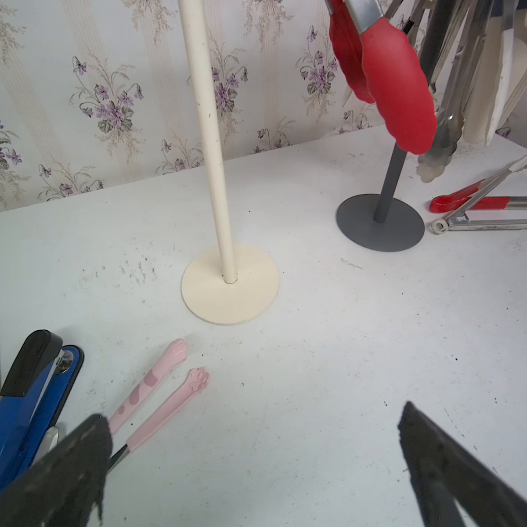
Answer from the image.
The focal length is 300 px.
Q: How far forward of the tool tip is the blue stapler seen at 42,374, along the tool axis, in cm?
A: 15.7
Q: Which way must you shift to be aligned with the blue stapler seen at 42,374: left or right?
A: left
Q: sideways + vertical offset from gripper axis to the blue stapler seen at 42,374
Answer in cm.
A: left by 21.7 and down by 14.5
